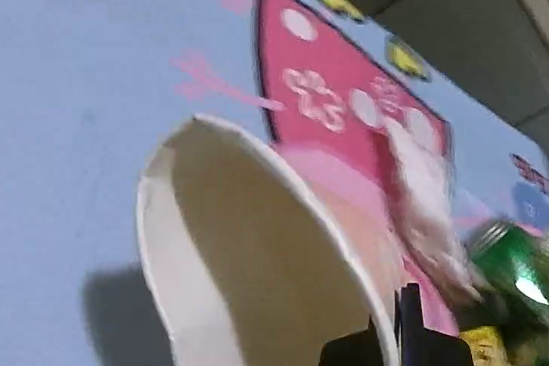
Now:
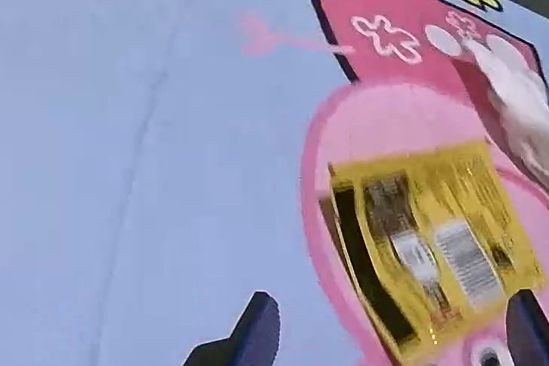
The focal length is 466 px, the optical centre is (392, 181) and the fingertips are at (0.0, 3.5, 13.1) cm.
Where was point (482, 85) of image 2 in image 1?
[392, 165]
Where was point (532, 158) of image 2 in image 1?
[420, 245]
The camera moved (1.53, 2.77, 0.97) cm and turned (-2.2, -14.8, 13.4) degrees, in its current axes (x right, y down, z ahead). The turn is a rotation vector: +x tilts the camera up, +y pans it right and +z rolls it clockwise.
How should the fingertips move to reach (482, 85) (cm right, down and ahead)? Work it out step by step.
In image 1: (392, 165)
Lens distortion: small
Without the rotation = (392, 165) rotated by (2.2, 14.8, -13.4) degrees = (508, 132)
Shift in y = 132 - 85 = 47 px
Pixels from centre = 132 - 181 = -49 px
Depth = (focal length * move down - pixels from centre * move ahead) / shift = (466 * 2.77 - (-49) * 0.97) / 47 = (1290.82 - (-47.53)) / 47 = 1338.35 / 47 = 28.5 cm
Right of the camera ≈ 5.7 cm
Down from the camera ≈ -6.0 cm
From the fingertips = (right, down, depth) - fingertips = (5.7, -6.0, 28.5) - (0.0, 3.5, 13.1) = (5.7, -9.5, 15.4) cm
Is that point where the fingertips would close? no
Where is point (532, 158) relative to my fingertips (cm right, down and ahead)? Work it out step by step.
In image 1: (420, 245)
Lens distortion: small
Without the rotation = (420, 245) rotated by (2.2, 14.8, -13.4) degrees = (557, 207)
Shift in y = 207 - 158 = 49 px
Pixels from centre = 207 - 181 = 26 px
Depth = (focal length * move down - pixels from centre * move ahead) / shift = (466 * 2.77 - 26 * 0.97) / 49 = (1290.82 - 25.22) / 49 = 1265.6 / 49 = 25.8 cm
Right of the camera ≈ 8.0 cm
Down from the camera ≈ -1.3 cm
From the fingertips = (right, down, depth) - fingertips = (8.0, -1.3, 25.8) - (0.0, 3.5, 13.1) = (8.0, -4.8, 12.7) cm
Is that point where the fingertips would close? no
